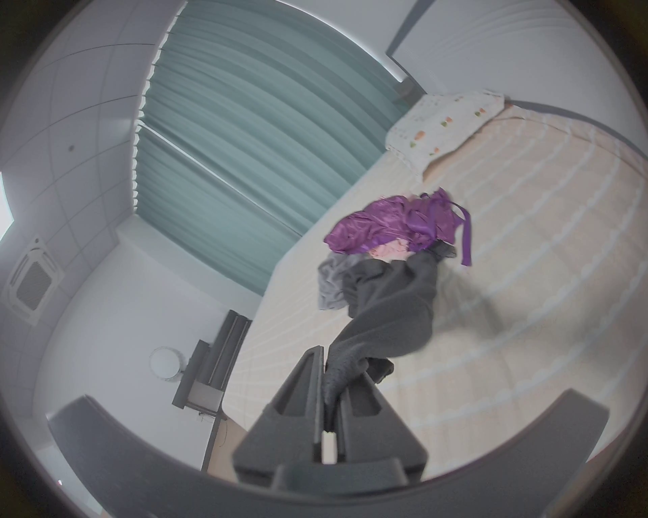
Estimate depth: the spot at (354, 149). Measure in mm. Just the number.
1306
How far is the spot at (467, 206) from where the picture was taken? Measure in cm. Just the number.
32.5
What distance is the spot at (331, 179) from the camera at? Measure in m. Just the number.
1.517
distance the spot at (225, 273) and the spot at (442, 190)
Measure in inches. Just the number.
120.4
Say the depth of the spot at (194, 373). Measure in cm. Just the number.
174.5
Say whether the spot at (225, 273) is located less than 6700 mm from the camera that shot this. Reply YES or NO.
YES
